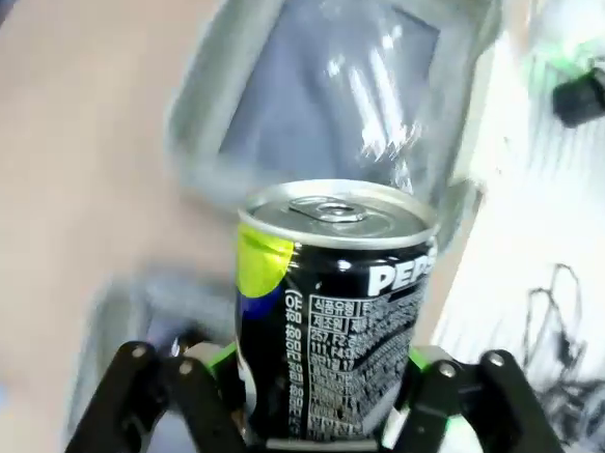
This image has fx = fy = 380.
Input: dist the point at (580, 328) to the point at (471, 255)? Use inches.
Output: I get 11.2 inches.
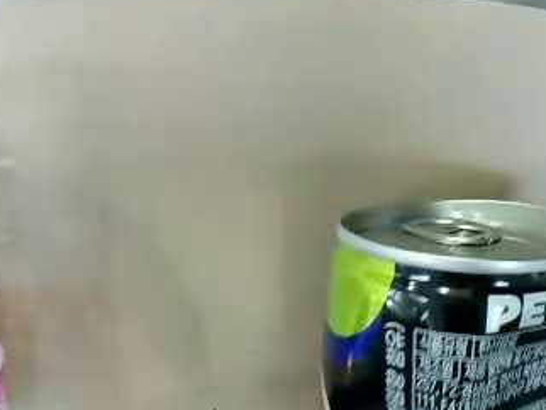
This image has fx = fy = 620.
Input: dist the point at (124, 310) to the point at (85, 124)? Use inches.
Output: I get 1.9 inches.
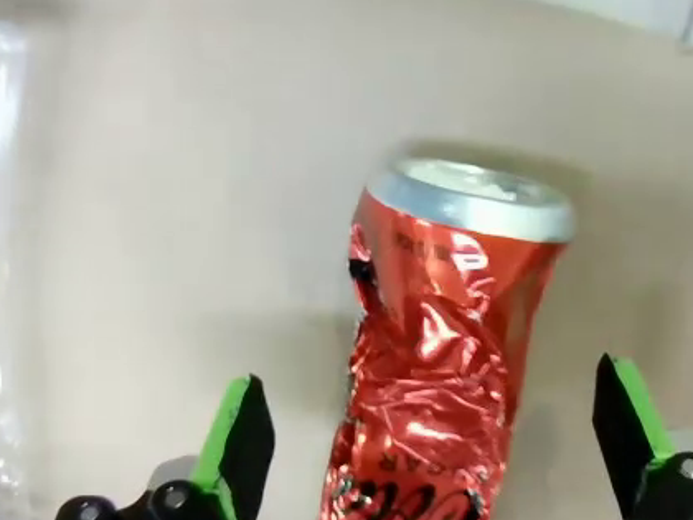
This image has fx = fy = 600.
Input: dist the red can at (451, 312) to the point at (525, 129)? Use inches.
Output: I get 2.4 inches.
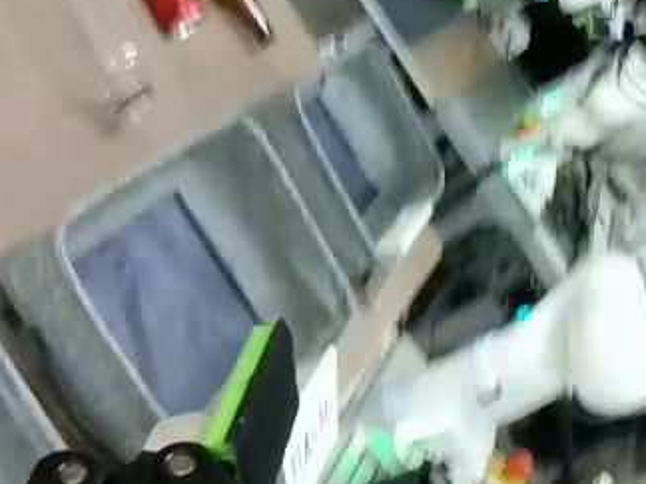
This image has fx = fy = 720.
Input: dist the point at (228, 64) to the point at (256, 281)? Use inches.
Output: I get 12.1 inches.
